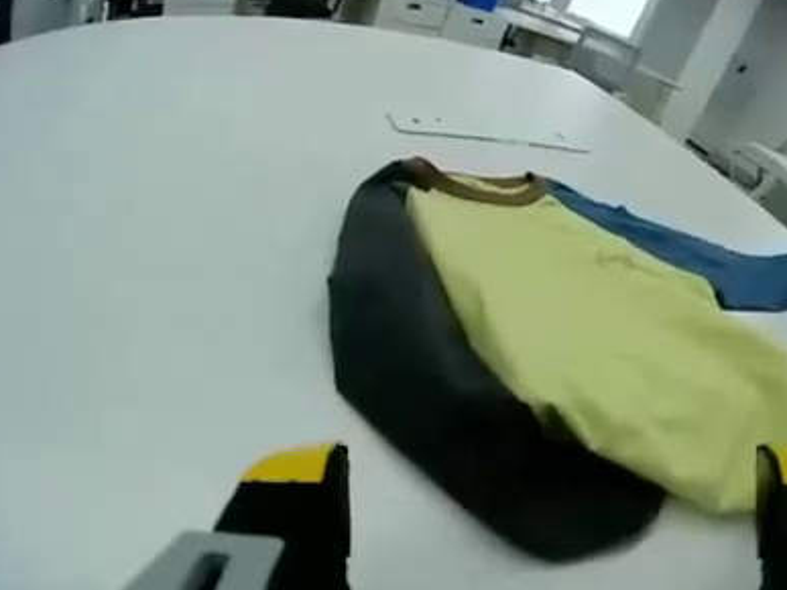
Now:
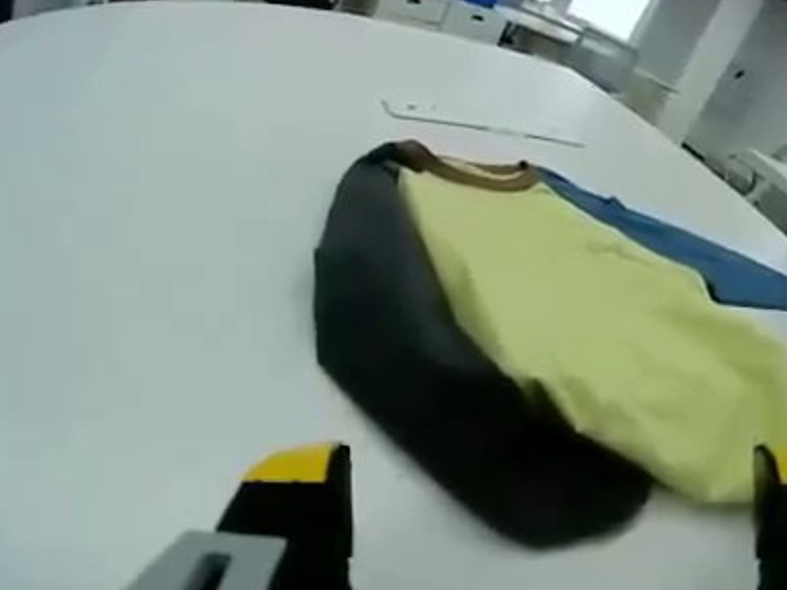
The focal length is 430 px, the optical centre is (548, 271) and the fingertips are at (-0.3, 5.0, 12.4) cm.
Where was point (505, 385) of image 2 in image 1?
[520, 410]
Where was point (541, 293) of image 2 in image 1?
[552, 311]
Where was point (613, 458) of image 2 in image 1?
[626, 474]
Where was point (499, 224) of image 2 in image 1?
[508, 241]
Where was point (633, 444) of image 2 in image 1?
[646, 460]
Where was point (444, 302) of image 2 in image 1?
[458, 326]
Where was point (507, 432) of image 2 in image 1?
[520, 451]
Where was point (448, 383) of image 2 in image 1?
[463, 408]
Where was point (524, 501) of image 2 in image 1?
[537, 517]
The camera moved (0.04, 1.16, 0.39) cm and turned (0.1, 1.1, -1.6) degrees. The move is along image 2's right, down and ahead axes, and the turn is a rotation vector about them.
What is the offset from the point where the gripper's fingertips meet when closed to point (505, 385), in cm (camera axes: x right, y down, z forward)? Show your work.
Match in image 1: (520, 410)
Lens distortion: too large to triangulate
Estimated depth ≈ 17.1 cm
Right of the camera ≈ -1.8 cm
Down from the camera ≈ 4.7 cm
Offset = (right, down, depth) − fingertips = (-1.8, 4.7, 17.1) − (-0.3, 5.0, 12.4) = (-1.5, -0.3, 4.7) cm
If I closed now, would that point be between the fingertips? no
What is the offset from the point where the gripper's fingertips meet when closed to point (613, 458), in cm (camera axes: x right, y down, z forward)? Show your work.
Match in image 1: (626, 474)
Lens distortion: too large to triangulate
Estimated depth ≈ 18.9 cm
Right of the camera ≈ 3.1 cm
Down from the camera ≈ 8.9 cm
Offset = (right, down, depth) − fingertips = (3.1, 8.9, 18.9) − (-0.3, 5.0, 12.4) = (3.4, 3.9, 6.5) cm
If I closed now, would that point be between the fingertips? no
